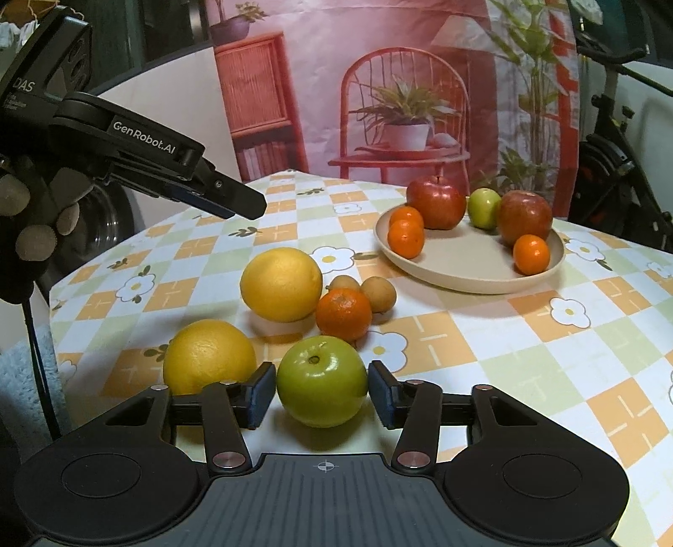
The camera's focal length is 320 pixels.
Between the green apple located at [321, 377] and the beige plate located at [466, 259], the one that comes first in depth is the green apple.
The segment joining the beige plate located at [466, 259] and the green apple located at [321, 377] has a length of 21.1 cm.
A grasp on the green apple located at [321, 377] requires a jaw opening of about 4.0 cm.
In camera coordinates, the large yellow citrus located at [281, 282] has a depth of 21.0 cm.
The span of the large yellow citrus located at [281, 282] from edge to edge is 6.0 cm.
